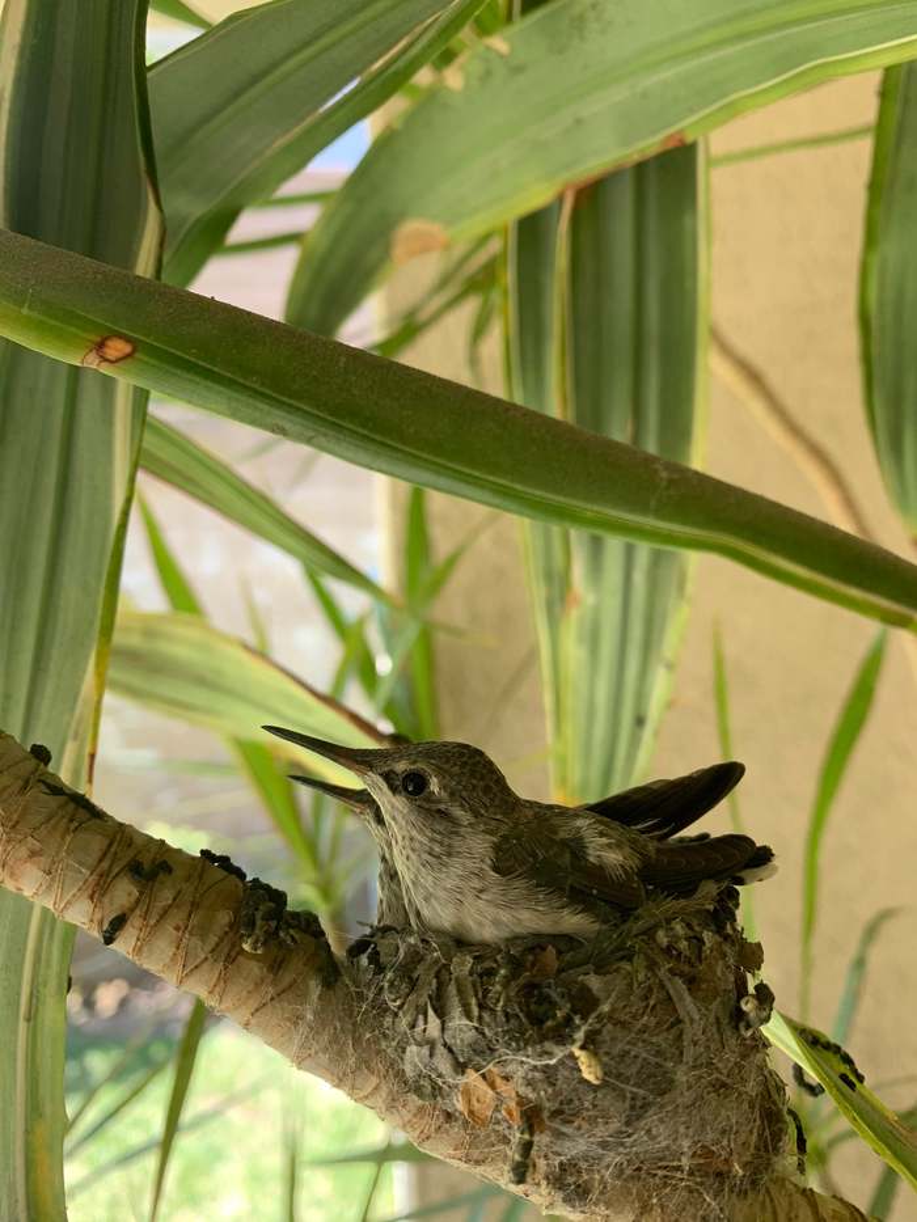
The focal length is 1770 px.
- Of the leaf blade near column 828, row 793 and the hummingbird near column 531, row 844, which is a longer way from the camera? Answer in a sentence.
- That would be the leaf blade.
